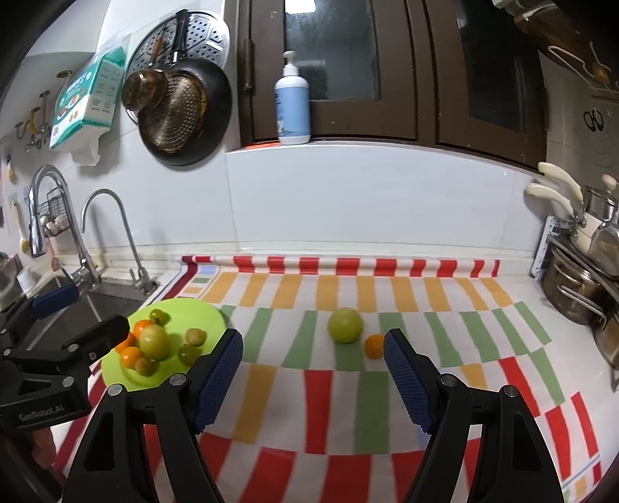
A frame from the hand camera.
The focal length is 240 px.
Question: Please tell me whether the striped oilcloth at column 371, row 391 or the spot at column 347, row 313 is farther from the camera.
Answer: the spot at column 347, row 313

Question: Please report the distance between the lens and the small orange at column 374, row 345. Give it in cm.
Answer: 28.1 cm

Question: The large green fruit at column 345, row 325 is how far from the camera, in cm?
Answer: 30.3 cm

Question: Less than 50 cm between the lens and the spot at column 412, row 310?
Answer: yes

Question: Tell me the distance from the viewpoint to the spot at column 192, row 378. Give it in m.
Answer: 0.074 m

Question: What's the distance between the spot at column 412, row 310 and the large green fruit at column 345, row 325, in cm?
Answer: 13.9 cm

